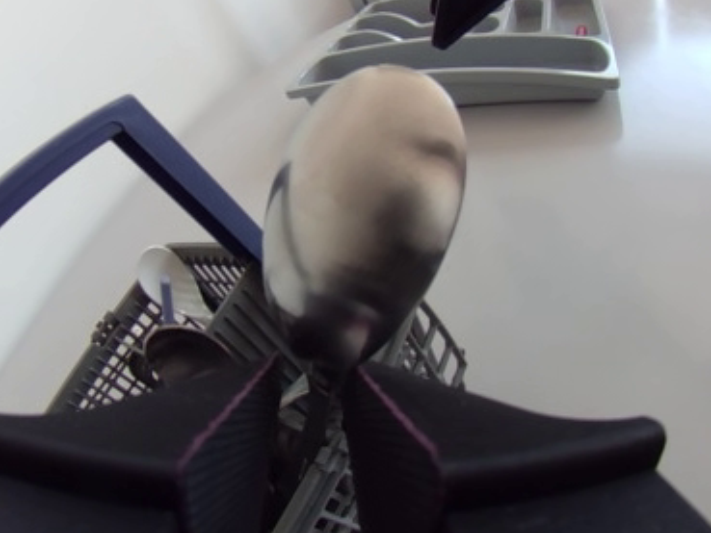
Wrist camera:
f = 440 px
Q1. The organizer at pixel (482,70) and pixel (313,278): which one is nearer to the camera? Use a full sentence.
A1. Depth-wise, of the organizer at pixel (482,70) and pixel (313,278), the nearer is pixel (313,278).

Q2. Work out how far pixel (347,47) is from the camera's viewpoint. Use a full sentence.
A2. From the lens, pixel (347,47) is about 53.8 centimeters away.

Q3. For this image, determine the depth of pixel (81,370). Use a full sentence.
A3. Measured from the camera, pixel (81,370) is 18.4 centimeters away.

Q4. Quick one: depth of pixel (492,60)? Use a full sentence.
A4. From the lens, pixel (492,60) is about 41.5 centimeters away.

